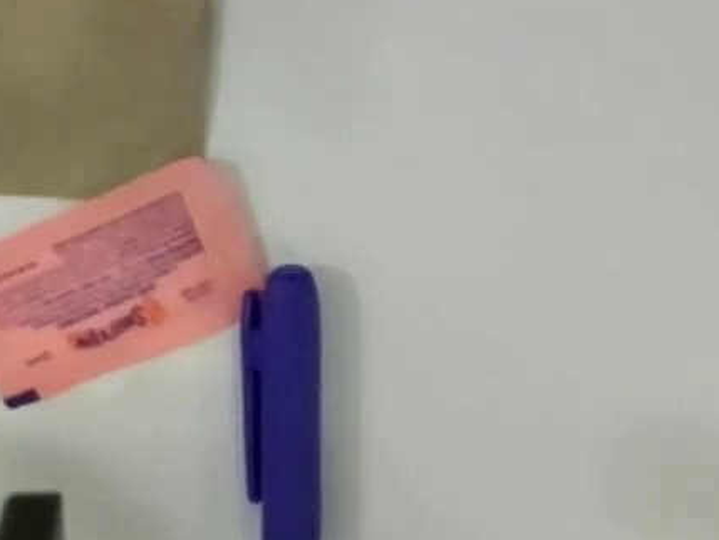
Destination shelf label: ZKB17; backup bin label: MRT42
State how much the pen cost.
I can't tell the pen's price from the photo.
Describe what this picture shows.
A pink packet with printed text lies on a white surface next to a dark blue pen or marker, with part of a brown item in the top left corner and a dark object at the bottom left edge.
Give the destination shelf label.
The destination shelf label is ZKB17.
Looking at this photo, what's the depth of the pink packet at <109, 282>?
The pink packet at <109, 282> sits about 246 millimetres away.
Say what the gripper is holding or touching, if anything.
The gripper doesn't appear to be holding anything in view.
